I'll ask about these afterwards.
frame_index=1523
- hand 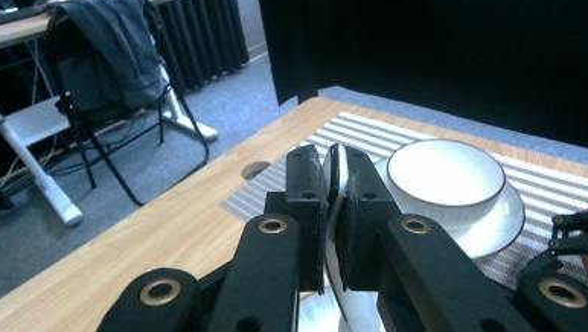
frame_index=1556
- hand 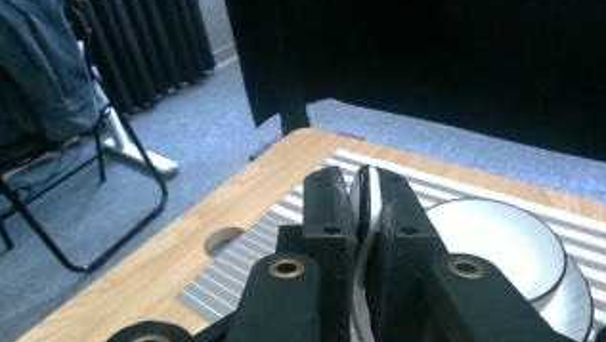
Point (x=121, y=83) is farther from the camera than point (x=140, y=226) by 65.9 centimeters.
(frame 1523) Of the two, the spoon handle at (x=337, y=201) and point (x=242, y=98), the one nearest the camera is the spoon handle at (x=337, y=201).
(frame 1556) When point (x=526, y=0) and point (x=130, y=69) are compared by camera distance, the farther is point (x=130, y=69).
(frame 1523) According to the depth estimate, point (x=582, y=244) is 27.4 centimeters from the camera.
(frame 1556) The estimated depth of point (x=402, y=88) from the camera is 147.6 centimeters.
